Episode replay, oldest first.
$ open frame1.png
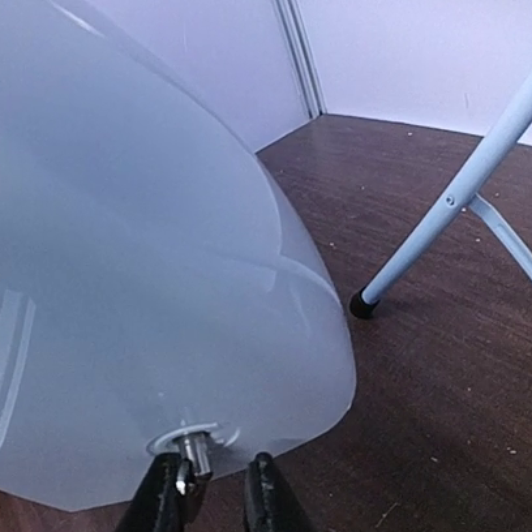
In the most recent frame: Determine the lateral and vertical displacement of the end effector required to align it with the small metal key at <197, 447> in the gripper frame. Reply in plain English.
3 mm to the left and 10 mm up in the gripper's own frame.
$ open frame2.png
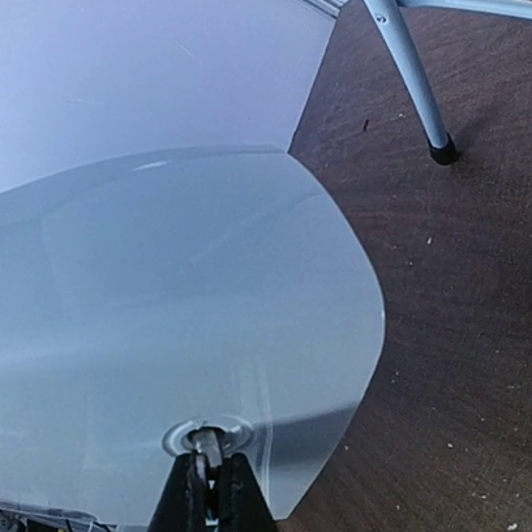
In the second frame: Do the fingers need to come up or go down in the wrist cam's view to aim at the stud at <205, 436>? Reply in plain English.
Up.
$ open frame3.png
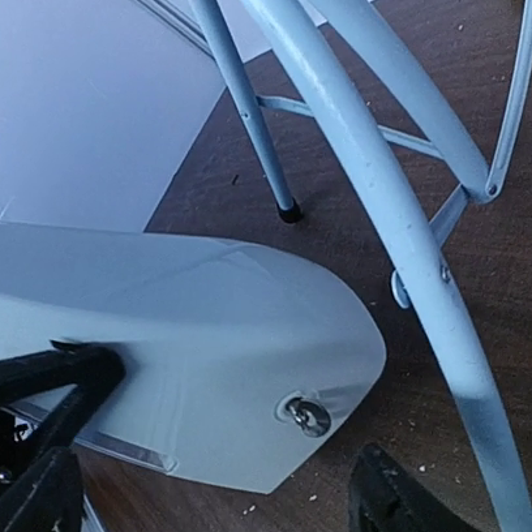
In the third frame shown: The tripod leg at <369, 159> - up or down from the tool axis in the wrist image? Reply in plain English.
Needs to go up.
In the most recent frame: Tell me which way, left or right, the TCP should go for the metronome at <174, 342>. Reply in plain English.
Left!
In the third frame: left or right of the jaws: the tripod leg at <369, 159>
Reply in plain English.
That's right.
